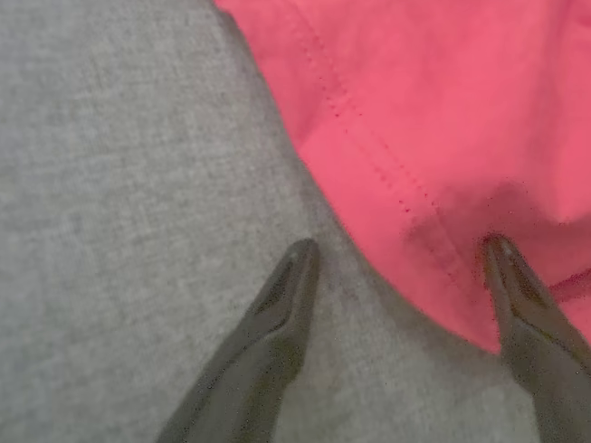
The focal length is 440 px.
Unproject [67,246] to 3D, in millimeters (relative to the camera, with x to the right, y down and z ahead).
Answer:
(-42, 5, 95)

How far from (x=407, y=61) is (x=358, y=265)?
0.172 ft

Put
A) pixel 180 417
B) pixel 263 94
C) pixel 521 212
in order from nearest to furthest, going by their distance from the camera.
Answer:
pixel 180 417 → pixel 521 212 → pixel 263 94

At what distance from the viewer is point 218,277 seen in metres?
0.099

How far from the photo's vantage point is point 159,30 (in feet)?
0.363

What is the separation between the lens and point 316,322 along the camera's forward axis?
100 millimetres

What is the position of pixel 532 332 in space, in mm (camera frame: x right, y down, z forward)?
(41, 20, 71)

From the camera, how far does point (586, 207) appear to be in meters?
0.091

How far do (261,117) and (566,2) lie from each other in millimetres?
94

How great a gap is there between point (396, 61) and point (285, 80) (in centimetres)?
2.8

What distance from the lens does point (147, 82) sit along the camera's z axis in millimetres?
107

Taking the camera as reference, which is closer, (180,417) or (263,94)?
(180,417)

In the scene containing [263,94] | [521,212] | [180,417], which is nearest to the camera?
[180,417]

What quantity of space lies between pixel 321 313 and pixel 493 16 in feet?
0.305

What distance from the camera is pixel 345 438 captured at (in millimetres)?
97

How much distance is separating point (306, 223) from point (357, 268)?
0.62 inches

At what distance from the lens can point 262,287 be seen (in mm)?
93

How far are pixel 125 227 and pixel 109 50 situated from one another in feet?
0.133

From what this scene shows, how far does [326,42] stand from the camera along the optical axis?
0.106 m

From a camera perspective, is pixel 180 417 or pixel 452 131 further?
pixel 452 131

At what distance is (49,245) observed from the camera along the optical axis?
3.72 inches

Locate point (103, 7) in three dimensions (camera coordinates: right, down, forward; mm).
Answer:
(-43, -49, 110)
